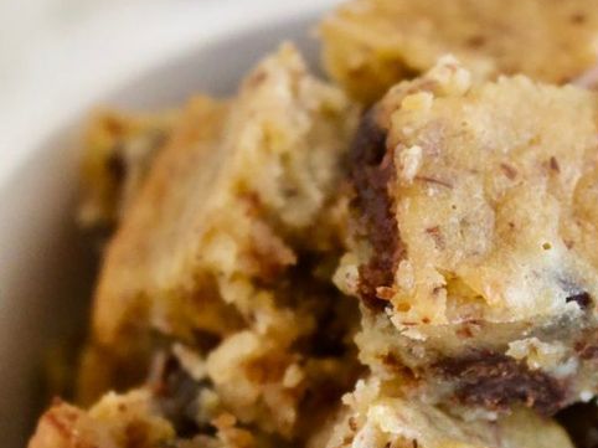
In this picture, how far from the camera is the chocolate chip cookie bar at pixel 235,253?
Approximately 233 millimeters
dist the baked dessert square at pixel 535,242 to the chocolate chip cookie bar at pixel 235,253?
Approximately 39 millimeters
What is the direct line distance between point 416,387 and point 127,341?
Approximately 50 millimeters
Between point 416,387 and point 127,341, which is nearer the lens?
Point 416,387
Which is farther out, point 123,137 or point 531,372?
Point 123,137
Work out how far the baked dessert square at pixel 535,242 is from the camera's viewpoint.
Approximately 213 millimeters
How long would a straight line from point 123,137 to point 531,372 be?
Approximately 80 millimeters
